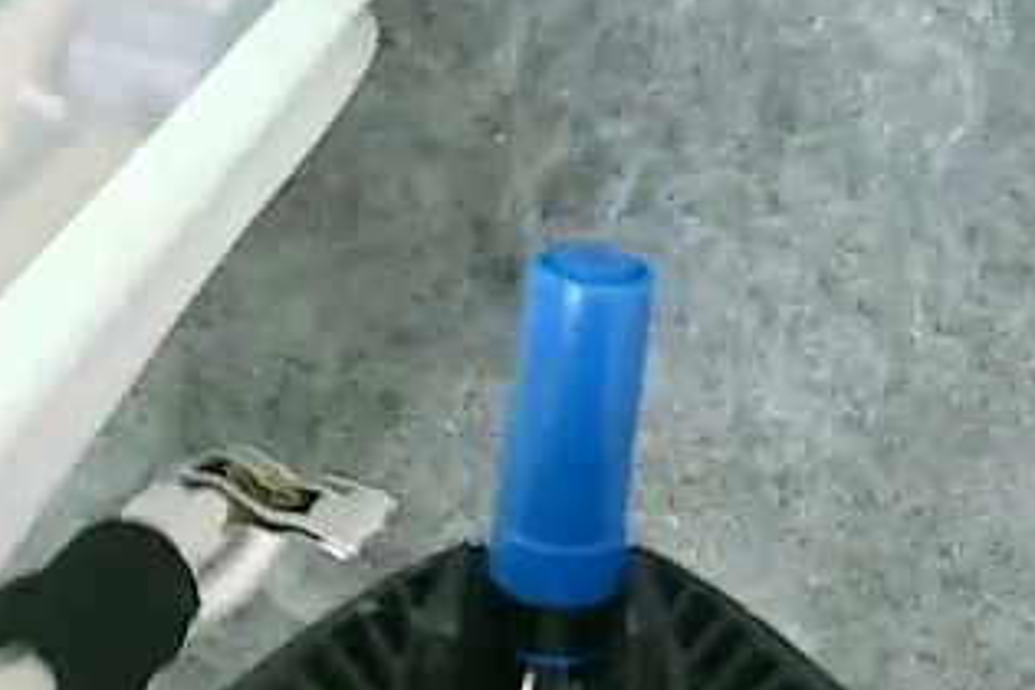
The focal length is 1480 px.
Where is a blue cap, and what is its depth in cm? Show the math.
Location: (560, 524)
Endpoints: (508, 420), (635, 431)
Size in the image = sqrt((635 - 508)**2 + (431 - 420)**2) = 127 px
True size ~ 1.1 cm
Distance from the camera = focal length * true size / size in the image = 1480 * 1.1 / 127 = 12.8 cm
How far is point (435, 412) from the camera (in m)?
0.27
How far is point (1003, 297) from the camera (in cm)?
26.0
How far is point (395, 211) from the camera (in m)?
0.26
